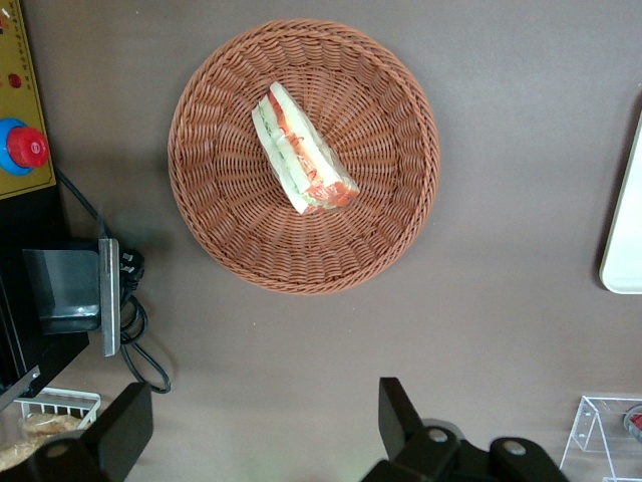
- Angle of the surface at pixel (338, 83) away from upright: 83 degrees
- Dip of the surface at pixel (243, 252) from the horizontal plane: 57 degrees
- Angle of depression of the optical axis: 71 degrees
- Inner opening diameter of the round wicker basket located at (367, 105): 27.4 centimetres
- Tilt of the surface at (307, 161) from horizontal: 42 degrees
